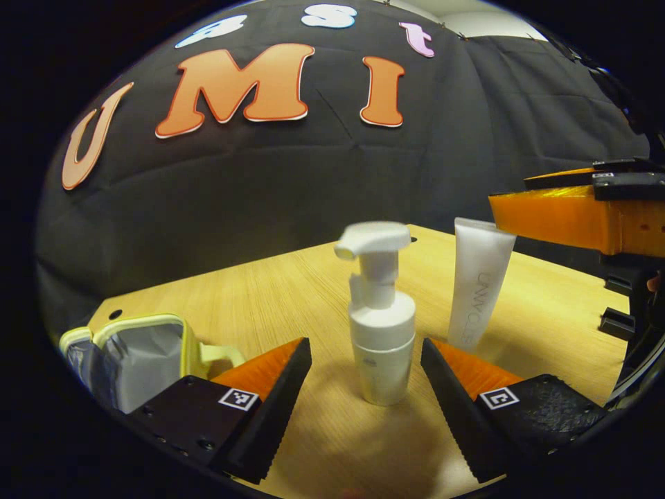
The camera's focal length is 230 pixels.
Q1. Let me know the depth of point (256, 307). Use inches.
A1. Approx. 16.4 inches.

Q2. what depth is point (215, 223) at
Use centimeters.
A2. Approx. 51.0 centimeters.

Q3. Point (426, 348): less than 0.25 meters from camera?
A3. Yes.

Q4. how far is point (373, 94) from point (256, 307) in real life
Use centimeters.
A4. Approx. 72.2 centimeters.

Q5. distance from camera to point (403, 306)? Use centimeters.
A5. Approx. 13.2 centimeters.

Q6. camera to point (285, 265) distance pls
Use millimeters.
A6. Approx. 601 millimeters.

